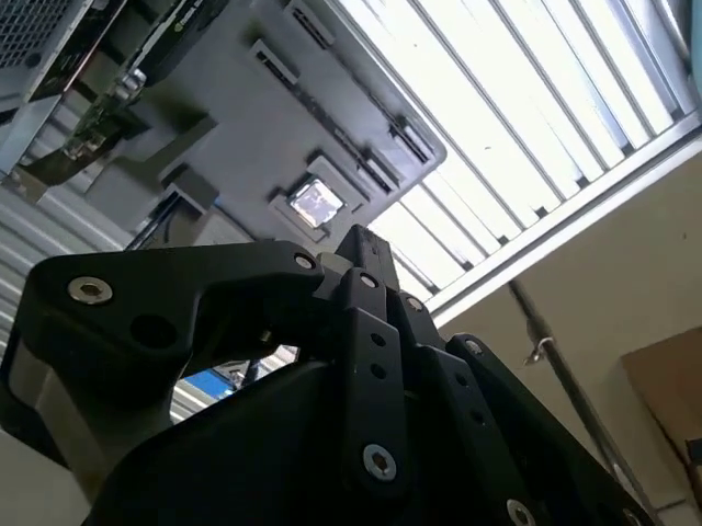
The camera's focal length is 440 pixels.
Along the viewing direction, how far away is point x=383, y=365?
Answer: 3.3 inches
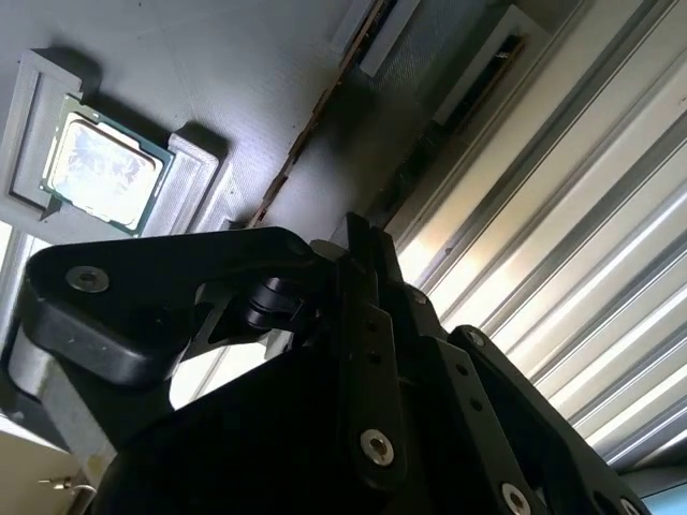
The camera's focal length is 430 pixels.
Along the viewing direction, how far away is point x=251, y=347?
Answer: 7.9 inches
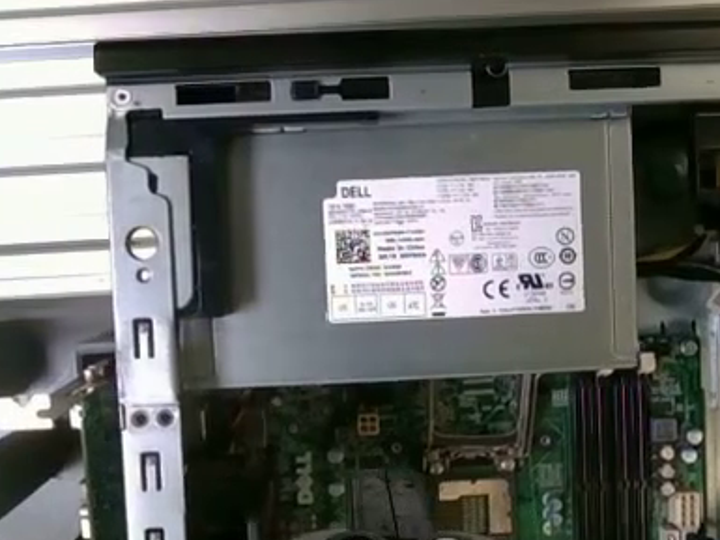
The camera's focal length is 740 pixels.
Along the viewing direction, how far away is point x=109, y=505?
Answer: 12.1 inches
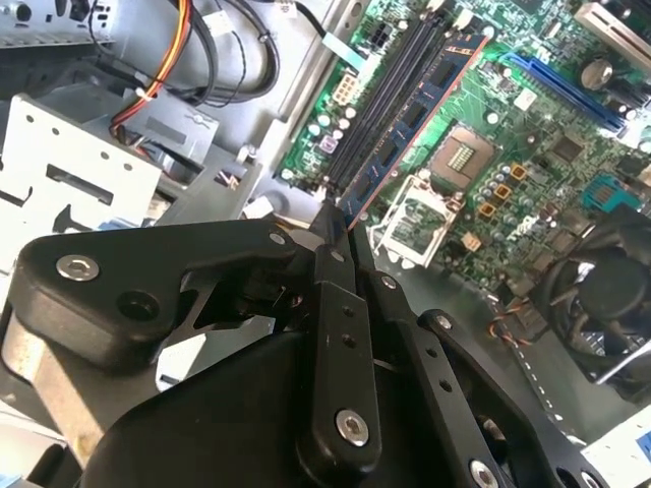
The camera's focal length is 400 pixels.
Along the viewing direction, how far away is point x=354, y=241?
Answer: 5.7 inches
